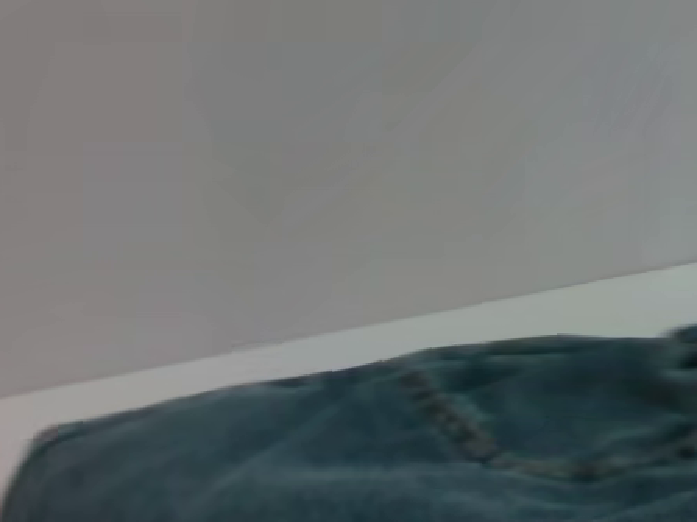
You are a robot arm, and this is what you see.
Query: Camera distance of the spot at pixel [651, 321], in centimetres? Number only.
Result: 52.0
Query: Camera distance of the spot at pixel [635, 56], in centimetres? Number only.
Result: 54.1
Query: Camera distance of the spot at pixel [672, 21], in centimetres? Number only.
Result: 54.9
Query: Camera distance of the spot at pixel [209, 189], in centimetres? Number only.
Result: 41.2
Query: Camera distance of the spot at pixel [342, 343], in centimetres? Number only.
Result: 45.4
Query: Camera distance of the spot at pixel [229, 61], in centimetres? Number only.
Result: 40.2
